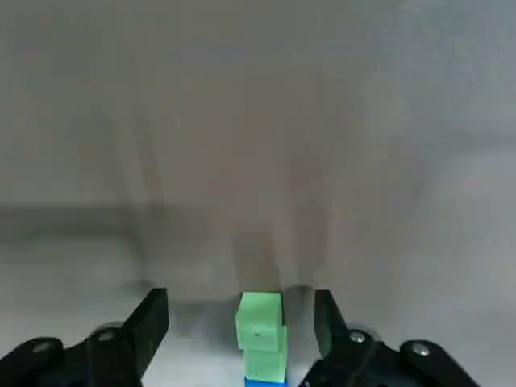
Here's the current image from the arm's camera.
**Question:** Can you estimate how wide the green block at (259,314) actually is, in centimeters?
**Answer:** 2.1 centimeters.

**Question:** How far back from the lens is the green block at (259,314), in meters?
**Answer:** 0.148 meters.

